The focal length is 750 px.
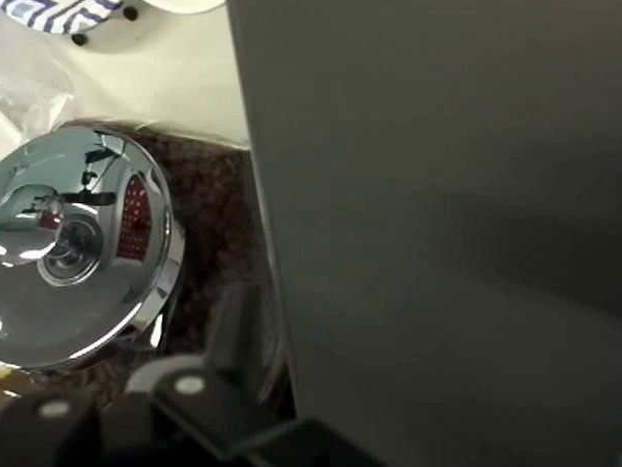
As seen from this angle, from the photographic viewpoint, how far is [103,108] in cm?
52.2

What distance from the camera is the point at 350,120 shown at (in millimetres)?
177

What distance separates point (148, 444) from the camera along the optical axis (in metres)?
0.112

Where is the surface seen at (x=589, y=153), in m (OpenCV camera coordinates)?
(0.056, -0.016, 0.149)

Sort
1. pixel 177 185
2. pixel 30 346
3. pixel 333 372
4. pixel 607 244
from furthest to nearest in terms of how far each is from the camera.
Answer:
1. pixel 177 185
2. pixel 30 346
3. pixel 333 372
4. pixel 607 244

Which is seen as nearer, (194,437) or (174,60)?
(194,437)

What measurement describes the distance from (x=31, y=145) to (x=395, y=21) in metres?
0.291

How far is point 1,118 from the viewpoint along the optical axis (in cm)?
54.3

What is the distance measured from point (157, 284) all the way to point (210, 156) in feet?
0.280

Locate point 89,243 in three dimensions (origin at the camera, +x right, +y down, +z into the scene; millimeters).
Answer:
(-109, 5, 369)

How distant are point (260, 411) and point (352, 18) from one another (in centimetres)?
9.3

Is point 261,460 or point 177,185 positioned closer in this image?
point 261,460

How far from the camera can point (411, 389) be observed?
209 millimetres

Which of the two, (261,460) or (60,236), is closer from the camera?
(261,460)

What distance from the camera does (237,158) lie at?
410mm

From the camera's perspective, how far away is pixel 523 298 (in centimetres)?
17.3

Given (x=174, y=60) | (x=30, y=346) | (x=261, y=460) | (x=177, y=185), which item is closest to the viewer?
(x=261, y=460)

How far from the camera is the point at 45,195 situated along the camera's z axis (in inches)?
14.85

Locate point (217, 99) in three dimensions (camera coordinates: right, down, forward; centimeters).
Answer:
(-6.0, -8.6, 48.1)

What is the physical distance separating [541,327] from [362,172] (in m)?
0.056

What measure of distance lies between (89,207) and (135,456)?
0.914ft

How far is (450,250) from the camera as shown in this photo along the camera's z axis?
0.584 ft

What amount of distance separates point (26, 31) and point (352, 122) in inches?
15.11
